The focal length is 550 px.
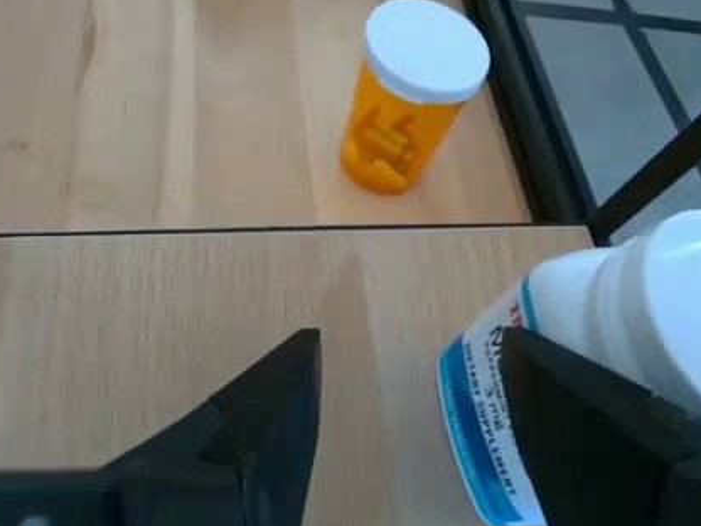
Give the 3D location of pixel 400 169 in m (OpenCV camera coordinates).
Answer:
(0.020, -0.037, 0.219)

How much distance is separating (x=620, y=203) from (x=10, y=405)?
18.3 cm

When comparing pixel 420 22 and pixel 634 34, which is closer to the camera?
pixel 420 22

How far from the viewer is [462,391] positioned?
12.5 cm

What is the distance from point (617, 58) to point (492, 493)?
77.01 inches

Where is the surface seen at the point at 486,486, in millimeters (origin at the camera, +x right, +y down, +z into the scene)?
(31, 50, 121)

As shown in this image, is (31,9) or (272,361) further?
(31,9)

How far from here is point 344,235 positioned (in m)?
0.17

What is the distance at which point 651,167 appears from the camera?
16.6 cm

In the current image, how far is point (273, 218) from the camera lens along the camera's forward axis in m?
0.21

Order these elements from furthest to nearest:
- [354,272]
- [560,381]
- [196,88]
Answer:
[196,88] → [354,272] → [560,381]

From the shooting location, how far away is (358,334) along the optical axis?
0.504 feet

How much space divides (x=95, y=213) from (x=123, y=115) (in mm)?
49

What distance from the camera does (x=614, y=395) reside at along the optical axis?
0.245 ft

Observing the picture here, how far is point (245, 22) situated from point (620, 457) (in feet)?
0.85

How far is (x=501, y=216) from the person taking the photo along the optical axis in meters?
0.23

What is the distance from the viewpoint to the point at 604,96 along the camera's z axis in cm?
162.4

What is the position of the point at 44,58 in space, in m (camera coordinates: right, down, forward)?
(-0.129, -0.086, 0.233)

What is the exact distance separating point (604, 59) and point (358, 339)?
188.5 centimetres

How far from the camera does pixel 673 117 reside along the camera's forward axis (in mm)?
1652

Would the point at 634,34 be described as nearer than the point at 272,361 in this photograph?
No

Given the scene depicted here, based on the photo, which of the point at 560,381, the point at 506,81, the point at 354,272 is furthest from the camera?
the point at 506,81

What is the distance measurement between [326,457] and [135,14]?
0.22 meters
